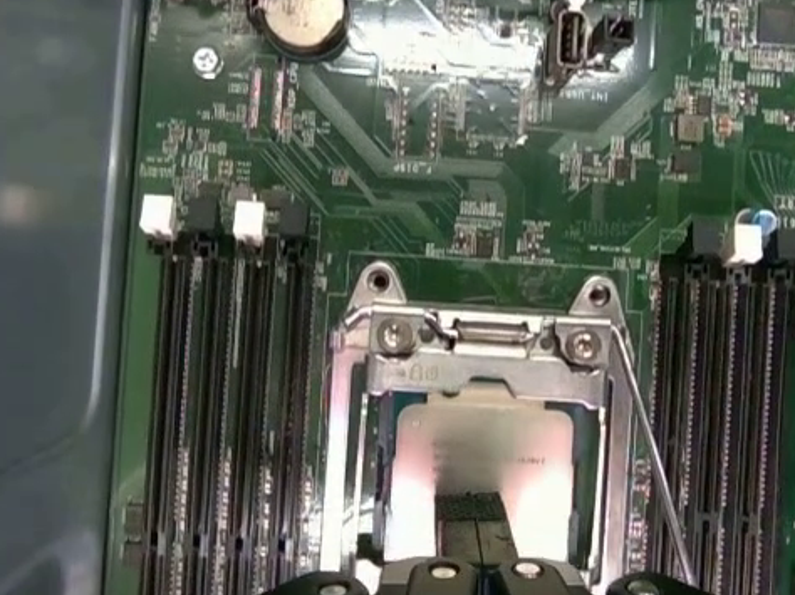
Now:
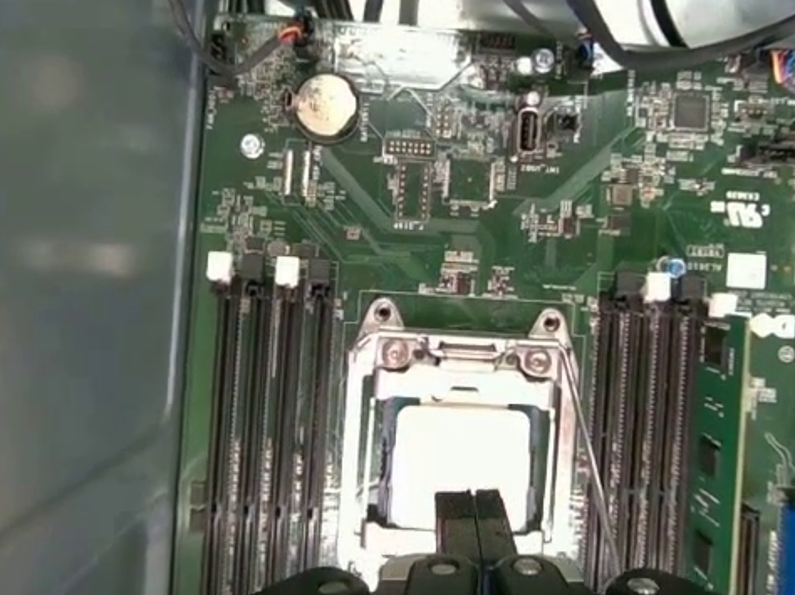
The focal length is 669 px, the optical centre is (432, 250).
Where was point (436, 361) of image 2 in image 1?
[449, 344]
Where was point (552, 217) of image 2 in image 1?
[600, 157]
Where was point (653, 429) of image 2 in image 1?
[731, 435]
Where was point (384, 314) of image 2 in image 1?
[381, 283]
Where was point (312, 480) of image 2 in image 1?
[285, 501]
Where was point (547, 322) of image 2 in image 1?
[594, 294]
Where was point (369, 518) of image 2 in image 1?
[361, 553]
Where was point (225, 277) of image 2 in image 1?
[166, 228]
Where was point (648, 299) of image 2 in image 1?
[733, 260]
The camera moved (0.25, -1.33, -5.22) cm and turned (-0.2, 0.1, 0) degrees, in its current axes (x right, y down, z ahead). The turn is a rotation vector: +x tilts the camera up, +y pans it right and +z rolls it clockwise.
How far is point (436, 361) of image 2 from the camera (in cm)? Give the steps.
In image 1: (449, 344)
Lens distortion: small
Without the rotation = (449, 344) rotated by (0.2, -0.1, 0) degrees = (448, 342)
Disparity in y = 342 - 361 = -19 px
Pixels from centre = 342 - 250 = 92 px
Depth = (focal length × move down - pixels from centre × move ahead) / disparity = (669 × (-1.33) - 92 × (-5.22)) / (-19) = (-889.77 - (-480.24)) / (-19) = -409.53 / (-19) = 21.6 cm
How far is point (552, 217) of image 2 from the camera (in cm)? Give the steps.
In image 1: (600, 157)
Lens distortion: small
Without the rotation = (600, 157) rotated by (0.2, -0.1, 0) degrees = (599, 155)
Disparity in y = 155 - 217 = -62 px
Pixels from centre = 155 - 250 = -95 px
Depth = (focal length × move down - pixels from centre × move ahead) / disparity = (669 × (-1.33) - (-95) × (-5.22)) / (-62) = (-889.77 - 495.9) / (-62) = -1385.67 / (-62) = 22.3 cm
